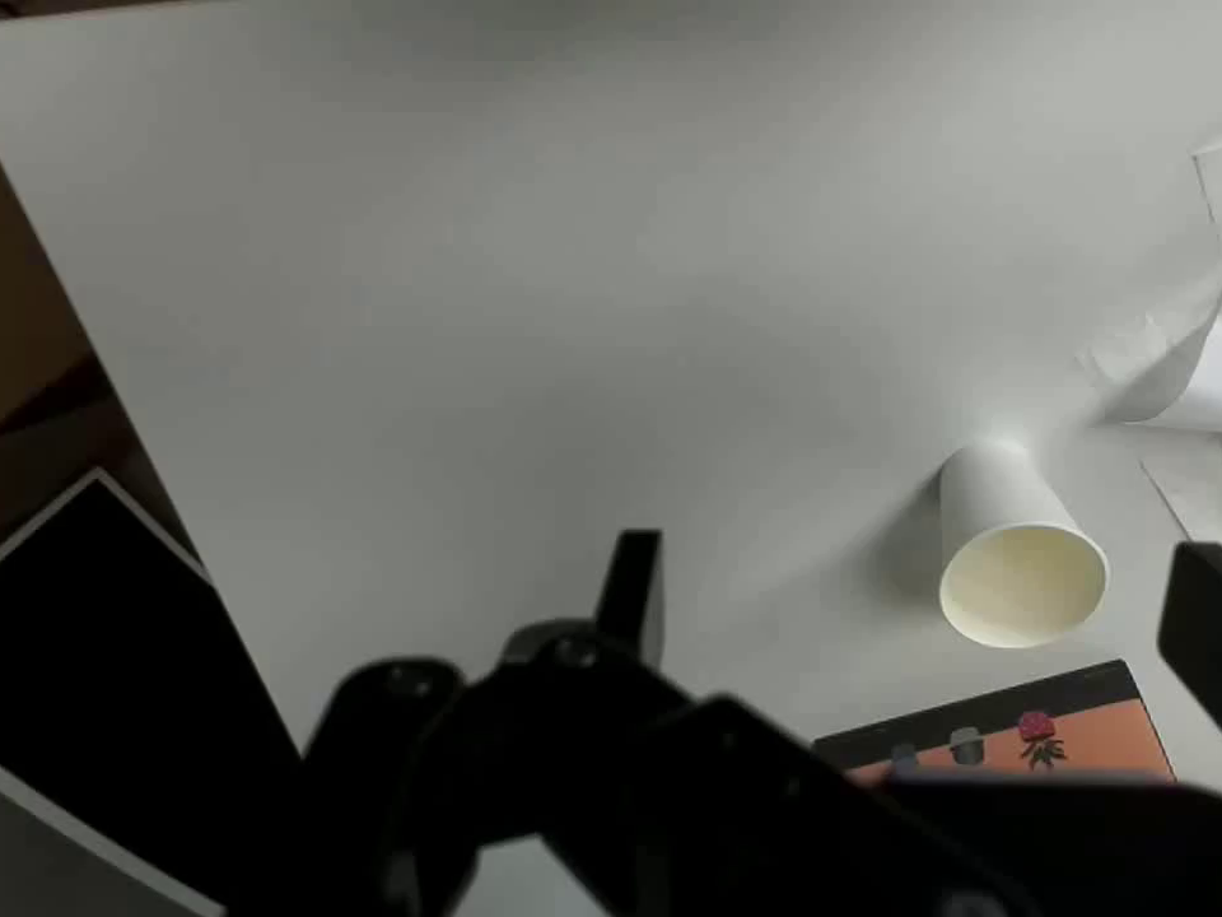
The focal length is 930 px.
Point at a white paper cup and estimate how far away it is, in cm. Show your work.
Pixel: (1024, 577)
Opposite edges: (940, 475), (1062, 634)
Size in the image = √((1062 − 940)² + (634 − 475)²) = 200 px
Physical size ≈ 11.5 cm
Distance from the camera = focal length × physical size ÷ size in the image = 930 × 11.5 ÷ 200 = 53.5 cm
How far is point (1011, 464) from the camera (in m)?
0.552
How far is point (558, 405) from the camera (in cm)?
57.7
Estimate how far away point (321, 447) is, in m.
0.599
